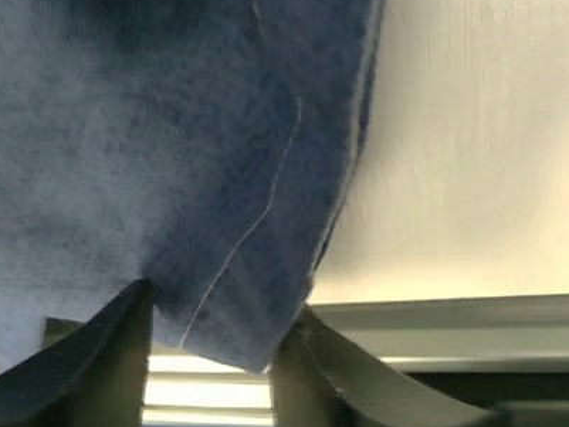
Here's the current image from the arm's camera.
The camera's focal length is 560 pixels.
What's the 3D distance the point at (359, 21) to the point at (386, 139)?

approx. 0.031 m

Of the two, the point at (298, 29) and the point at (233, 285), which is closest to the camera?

the point at (298, 29)

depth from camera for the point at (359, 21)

approx. 0.086 m

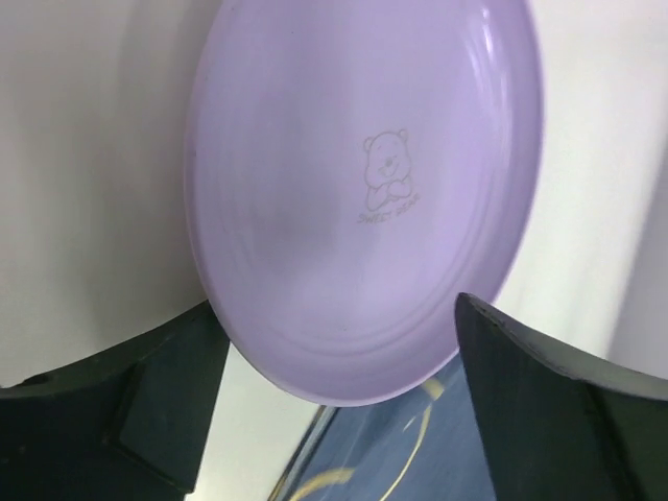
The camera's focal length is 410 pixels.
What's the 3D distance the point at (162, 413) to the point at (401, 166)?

approx. 0.127 m

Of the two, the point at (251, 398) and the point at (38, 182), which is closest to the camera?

the point at (38, 182)

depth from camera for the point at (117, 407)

approx. 0.075 m

